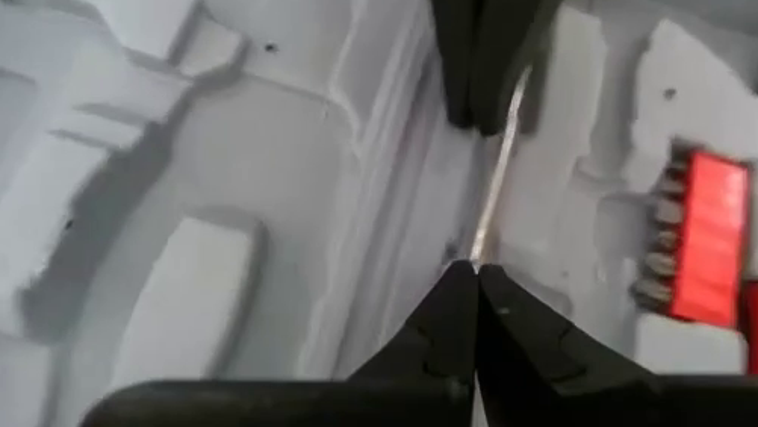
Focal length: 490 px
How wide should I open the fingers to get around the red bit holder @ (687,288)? approx. 25 mm
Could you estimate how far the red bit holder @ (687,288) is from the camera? approx. 138 mm
